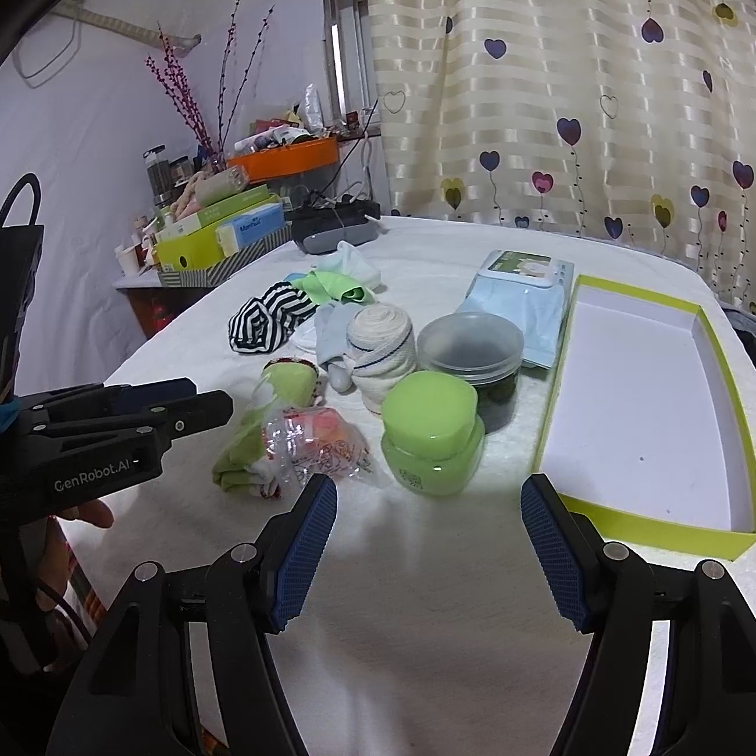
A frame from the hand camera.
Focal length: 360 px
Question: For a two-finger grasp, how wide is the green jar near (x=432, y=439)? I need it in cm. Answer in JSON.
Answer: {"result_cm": 5.5}

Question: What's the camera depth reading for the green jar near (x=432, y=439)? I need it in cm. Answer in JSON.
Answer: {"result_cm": 17.2}

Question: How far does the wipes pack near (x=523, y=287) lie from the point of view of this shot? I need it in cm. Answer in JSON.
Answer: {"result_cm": 26.4}

